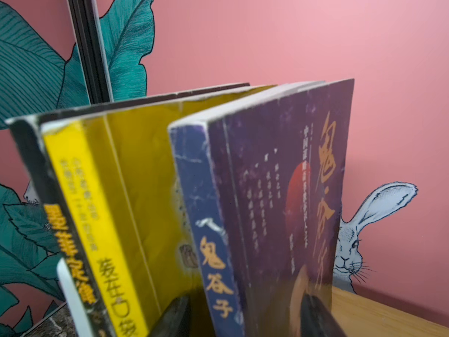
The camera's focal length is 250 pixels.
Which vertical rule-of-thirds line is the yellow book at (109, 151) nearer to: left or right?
Left
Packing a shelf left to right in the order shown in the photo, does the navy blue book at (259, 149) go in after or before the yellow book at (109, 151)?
After
